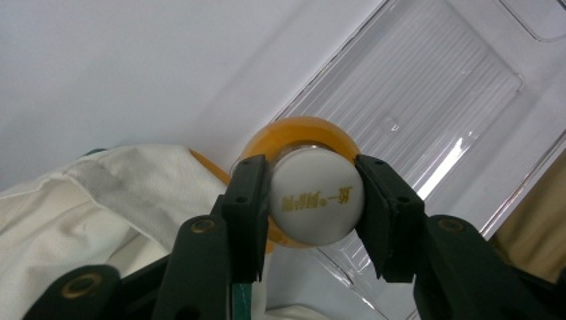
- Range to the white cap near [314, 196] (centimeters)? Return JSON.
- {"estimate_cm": 8.8}
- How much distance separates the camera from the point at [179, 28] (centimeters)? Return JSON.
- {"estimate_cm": 24.3}
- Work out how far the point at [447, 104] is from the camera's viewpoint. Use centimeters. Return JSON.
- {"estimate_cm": 27.0}
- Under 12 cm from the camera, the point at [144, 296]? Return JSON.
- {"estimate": true}
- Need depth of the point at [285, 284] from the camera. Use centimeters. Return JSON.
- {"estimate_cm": 25.7}
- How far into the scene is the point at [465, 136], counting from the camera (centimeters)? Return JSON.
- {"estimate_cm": 27.3}
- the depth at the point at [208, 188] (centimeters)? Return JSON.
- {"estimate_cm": 17.3}
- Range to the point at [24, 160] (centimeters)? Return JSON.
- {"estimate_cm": 23.1}
